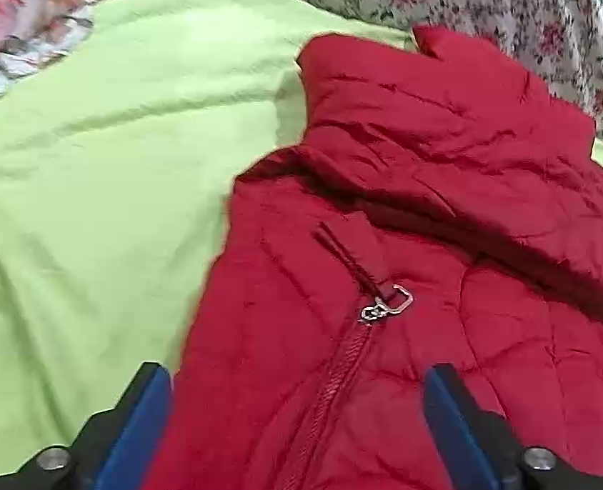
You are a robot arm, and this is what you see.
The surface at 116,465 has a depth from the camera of 0.072 m.
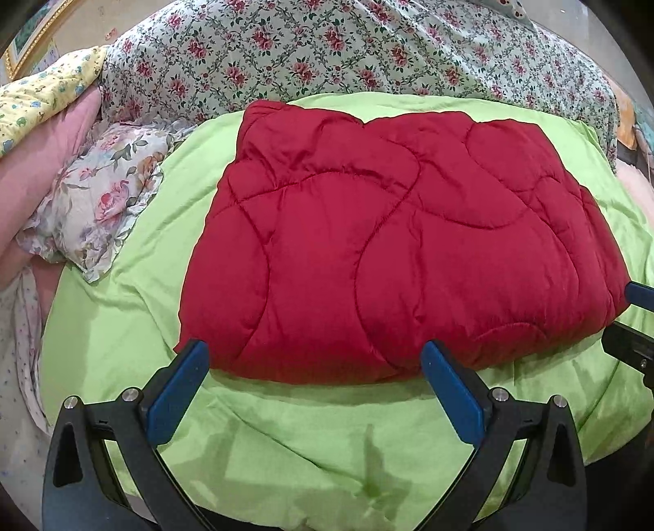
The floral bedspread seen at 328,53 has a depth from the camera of 0.388 m.
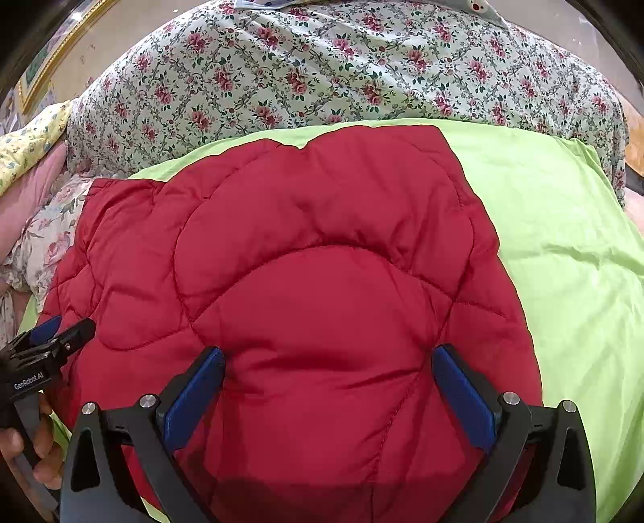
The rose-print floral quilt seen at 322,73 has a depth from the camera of 0.345 m.
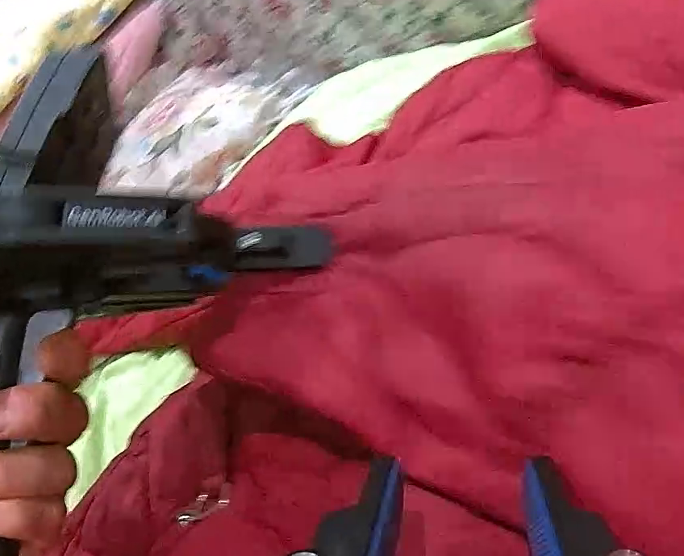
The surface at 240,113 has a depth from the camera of 0.565 m.
